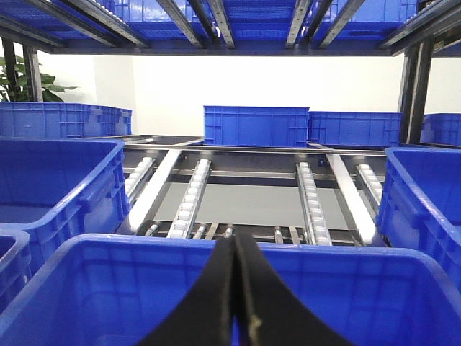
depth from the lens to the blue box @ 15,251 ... 16 in.
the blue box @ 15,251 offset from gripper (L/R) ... Left 10 in.
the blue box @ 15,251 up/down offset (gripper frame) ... Down 7 in.
